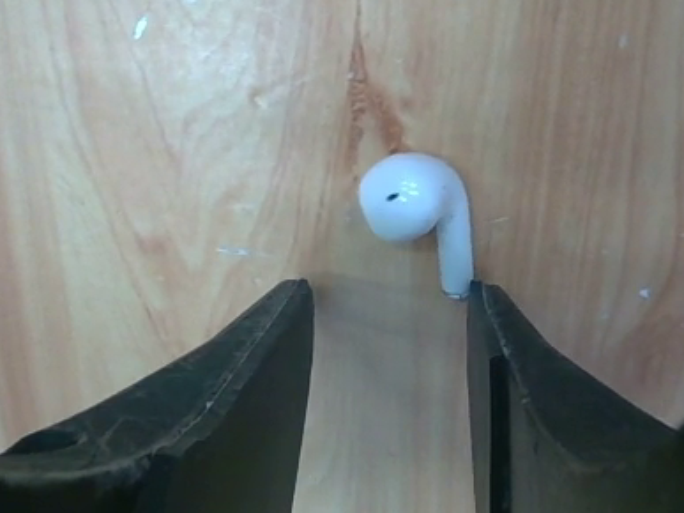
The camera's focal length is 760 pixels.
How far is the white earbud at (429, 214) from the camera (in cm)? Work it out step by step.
Actual span ≈ 2.5 cm
Edges: (371, 166), (472, 250)
Span in pixels = √((472 − 371)² + (250 − 166)²) = 131 px
Depth = focal length × actual span ÷ span in pixels = 760 × 2.5 ÷ 131 = 14.5 cm
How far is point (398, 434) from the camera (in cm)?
16.7
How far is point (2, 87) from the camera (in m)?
0.141
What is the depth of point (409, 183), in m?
0.139
